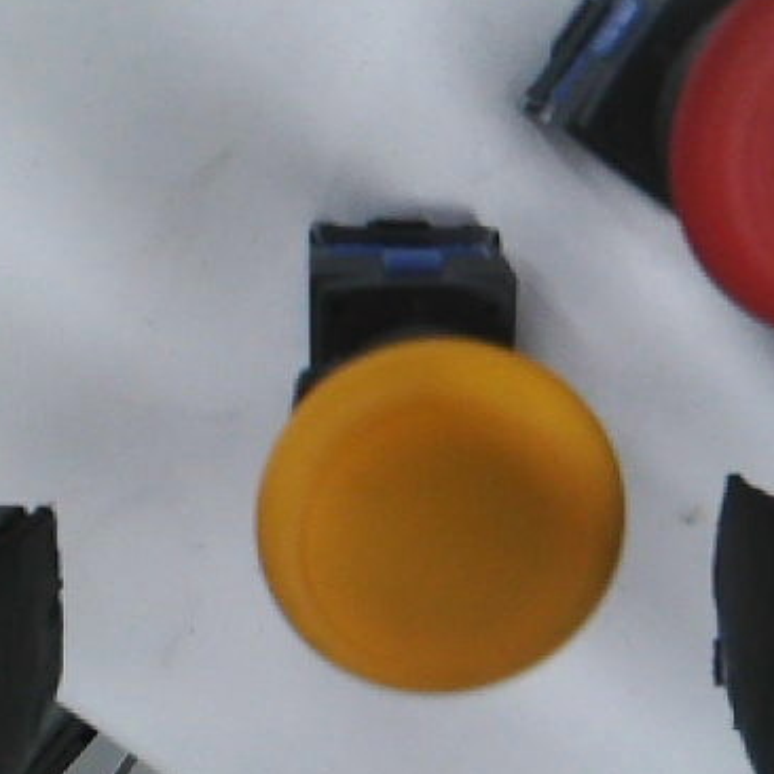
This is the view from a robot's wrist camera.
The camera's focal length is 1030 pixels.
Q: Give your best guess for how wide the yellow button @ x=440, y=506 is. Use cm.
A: 3.8 centimetres, roughly.
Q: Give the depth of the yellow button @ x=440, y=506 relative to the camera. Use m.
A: Roughly 0.104 metres from the viewpoint.
